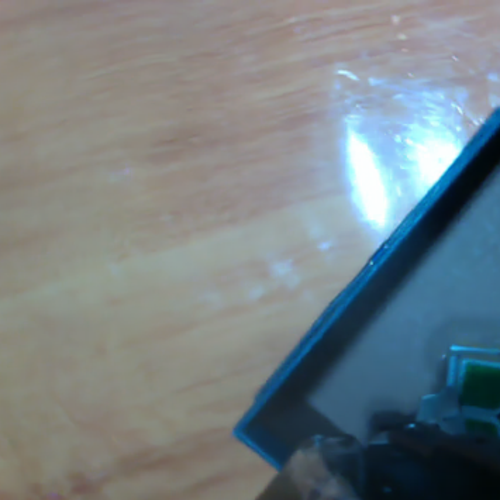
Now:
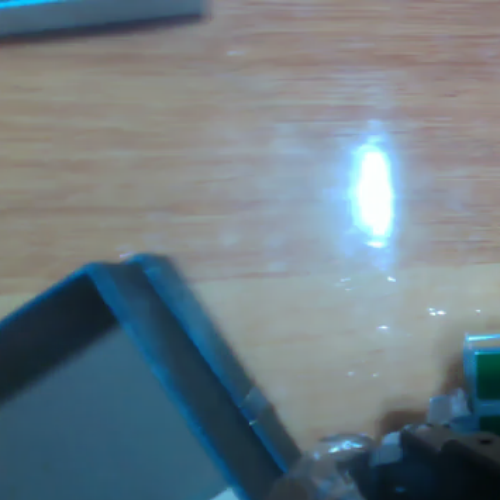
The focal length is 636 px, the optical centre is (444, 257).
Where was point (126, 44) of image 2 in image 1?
out of view
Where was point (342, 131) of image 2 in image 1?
out of view
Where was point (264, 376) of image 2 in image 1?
out of view
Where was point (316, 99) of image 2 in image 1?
out of view
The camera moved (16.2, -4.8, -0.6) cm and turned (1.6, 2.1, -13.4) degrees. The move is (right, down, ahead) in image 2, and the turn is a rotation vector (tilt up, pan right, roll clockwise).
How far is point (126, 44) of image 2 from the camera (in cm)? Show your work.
Match in image 1: out of view, so can't triangulate
Depth by eye ≈ 29.9 cm
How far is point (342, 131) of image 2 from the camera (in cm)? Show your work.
Match in image 1: out of view, so can't triangulate
Depth by eye ≈ 30.2 cm
